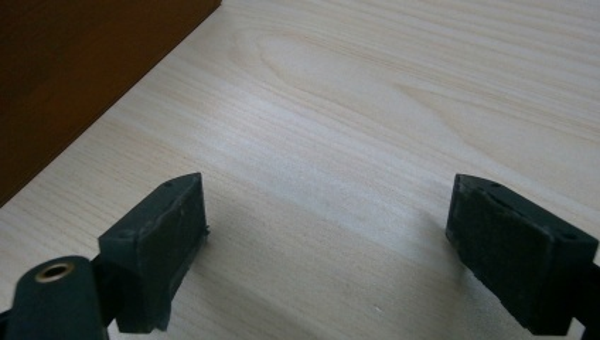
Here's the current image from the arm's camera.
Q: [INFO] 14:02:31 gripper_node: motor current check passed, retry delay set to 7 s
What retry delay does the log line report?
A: 7 s
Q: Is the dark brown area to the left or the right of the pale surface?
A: To the left
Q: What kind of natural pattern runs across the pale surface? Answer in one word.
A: Woodgrain
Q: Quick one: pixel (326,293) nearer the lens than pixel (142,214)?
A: no
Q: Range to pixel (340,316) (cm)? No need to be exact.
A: 9 cm
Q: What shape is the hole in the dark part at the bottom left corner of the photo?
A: The hole is round.
